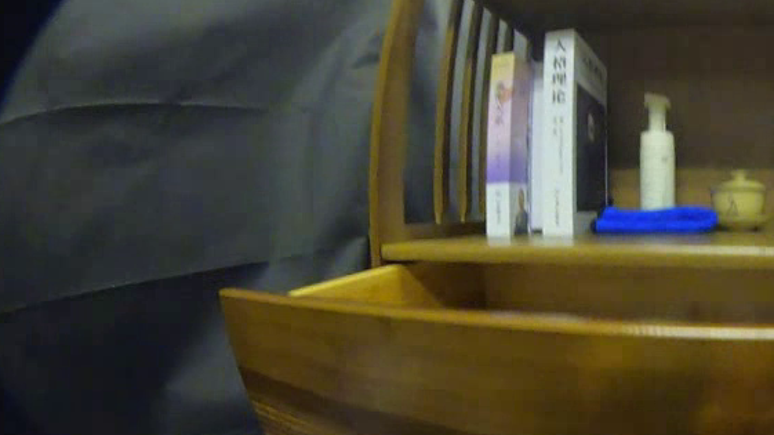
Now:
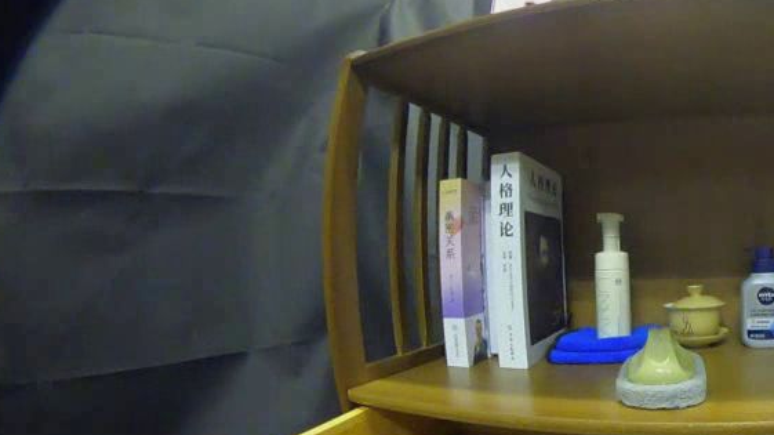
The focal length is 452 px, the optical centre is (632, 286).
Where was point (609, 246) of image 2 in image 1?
[655, 127]
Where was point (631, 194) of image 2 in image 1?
[675, 93]
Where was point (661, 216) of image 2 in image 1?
[704, 115]
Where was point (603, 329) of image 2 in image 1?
[648, 203]
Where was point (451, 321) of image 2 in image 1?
[496, 187]
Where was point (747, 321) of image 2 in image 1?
out of view
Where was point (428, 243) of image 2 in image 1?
[475, 121]
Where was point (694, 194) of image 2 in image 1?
[737, 93]
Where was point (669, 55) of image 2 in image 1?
out of view
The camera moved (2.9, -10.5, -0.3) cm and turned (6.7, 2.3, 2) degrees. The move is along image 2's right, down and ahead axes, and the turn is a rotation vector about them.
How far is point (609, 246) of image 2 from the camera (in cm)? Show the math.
Match in image 1: (655, 127)
Lens distortion: too large to triangulate
Depth ≈ 57.7 cm
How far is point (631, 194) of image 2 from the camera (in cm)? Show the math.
Match in image 1: (675, 93)
Lens distortion: too large to triangulate
Depth ≈ 66.1 cm
